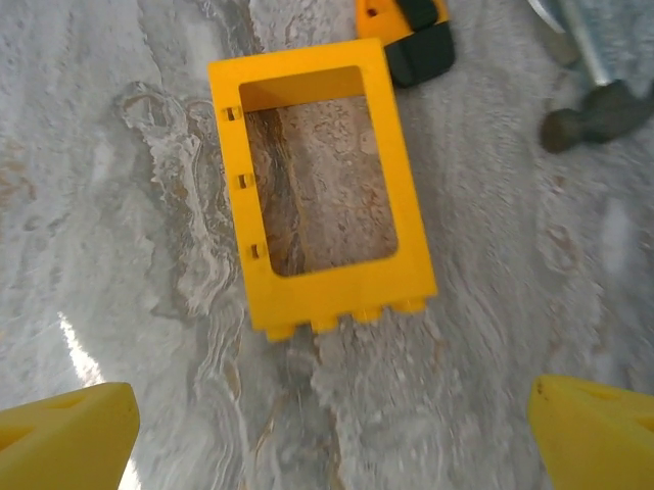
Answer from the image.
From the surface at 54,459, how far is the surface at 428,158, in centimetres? approx 15.8 centimetres
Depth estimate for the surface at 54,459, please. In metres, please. About 0.068 metres.
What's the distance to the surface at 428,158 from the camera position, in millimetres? The surface at 428,158 sits about 174 millimetres away.
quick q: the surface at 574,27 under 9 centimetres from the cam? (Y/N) N
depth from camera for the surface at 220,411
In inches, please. About 6.3 inches from the camera.
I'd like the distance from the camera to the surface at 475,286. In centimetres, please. The surface at 475,286 sits about 16.9 centimetres away.
